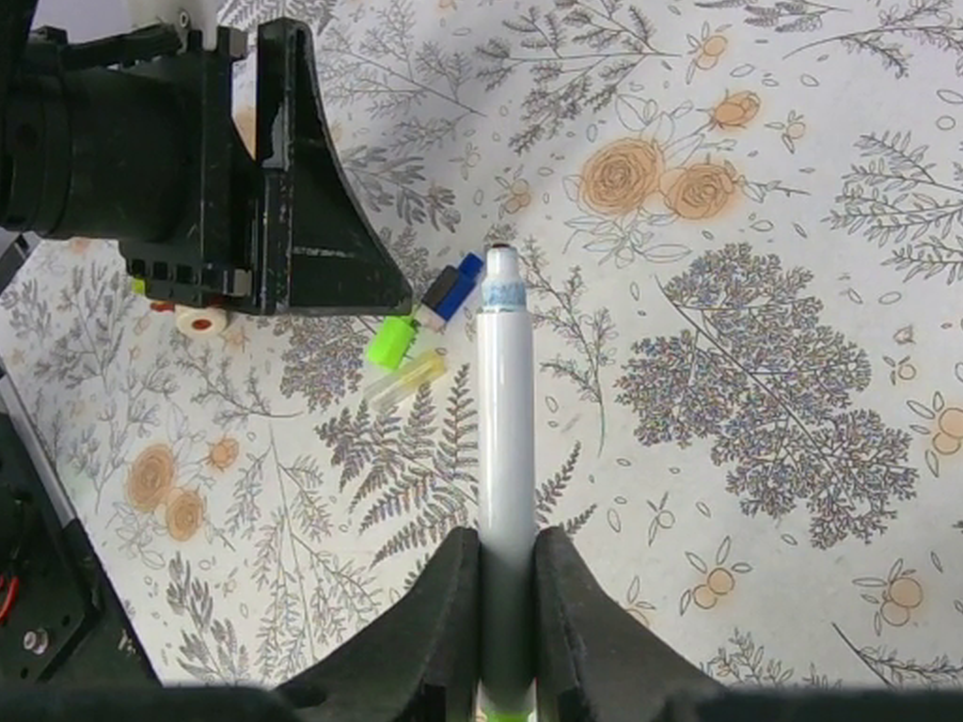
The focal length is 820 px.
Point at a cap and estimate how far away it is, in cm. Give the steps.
Location: (392, 339)
Edges: (377, 368), (406, 315)
Size in the image = sqrt((406 - 377)^2 + (368 - 315)^2) = 60 px
Real size: about 2.9 cm
Distance = focal length * real size / size in the image = 820 * 2.9 / 60 = 39.6 cm
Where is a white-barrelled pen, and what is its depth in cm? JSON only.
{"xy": [505, 420], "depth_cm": 13.0}
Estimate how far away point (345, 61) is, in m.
0.484
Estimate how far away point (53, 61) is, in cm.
25.0
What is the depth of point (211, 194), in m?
0.276
